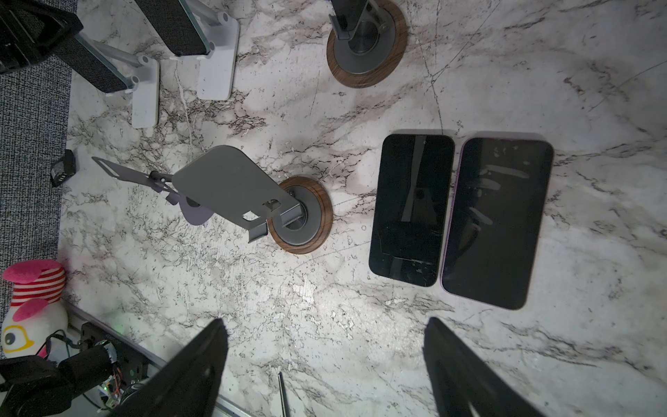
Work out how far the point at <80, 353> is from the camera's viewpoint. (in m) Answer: About 0.425 m from the camera.
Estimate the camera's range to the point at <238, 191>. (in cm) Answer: 21.0 cm.
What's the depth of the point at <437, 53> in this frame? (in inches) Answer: Roughly 9.9 in.
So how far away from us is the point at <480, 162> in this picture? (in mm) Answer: Roughly 227 mm.
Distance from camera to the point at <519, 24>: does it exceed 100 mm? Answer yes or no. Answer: yes
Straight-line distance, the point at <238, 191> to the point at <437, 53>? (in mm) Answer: Somewhere around 248 mm.
